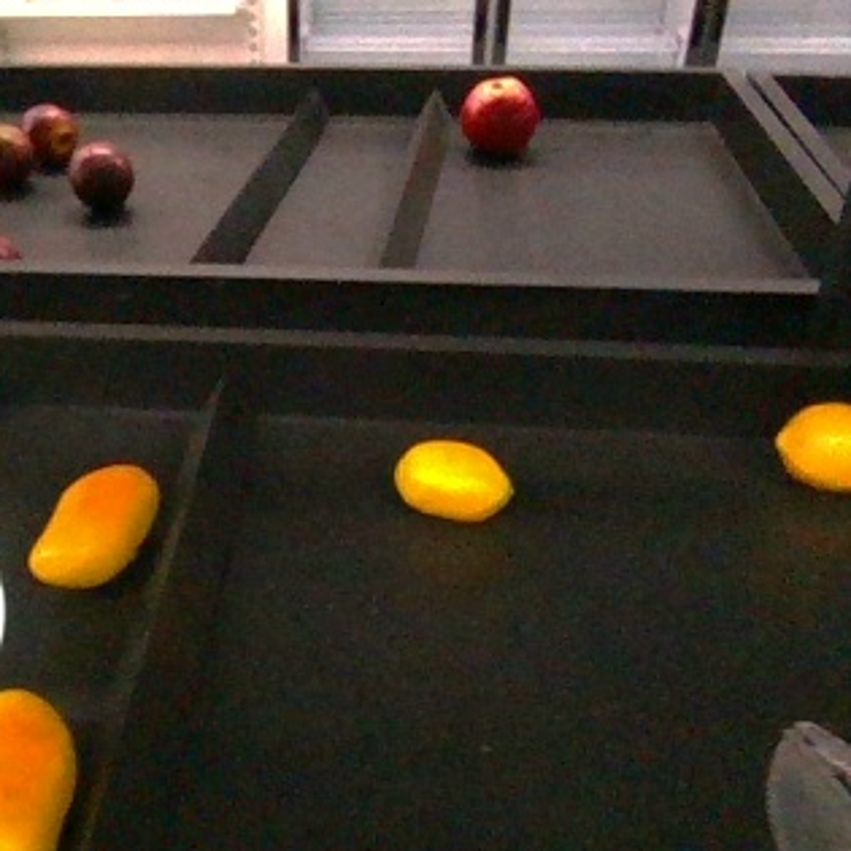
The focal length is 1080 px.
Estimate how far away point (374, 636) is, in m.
0.704
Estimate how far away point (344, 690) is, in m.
0.663
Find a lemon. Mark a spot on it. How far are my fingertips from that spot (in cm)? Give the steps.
Where the fingertips would meet: pixel (353, 756), depth ≈ 10.0 cm
Lemon: pixel (836, 447), depth ≈ 79.6 cm
Ahead = object depth − fingertip depth = 79.6 − 10.0 = 69.6 cm
Right of the fingertips ≈ 41.5 cm
Down from the fingertips ≈ -7.3 cm
Straight-line distance = √(ahead² + right² + down²) = √(69.6² + 41.5² + (-7.3)²) = 81.4 cm
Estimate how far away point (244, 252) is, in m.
1.178
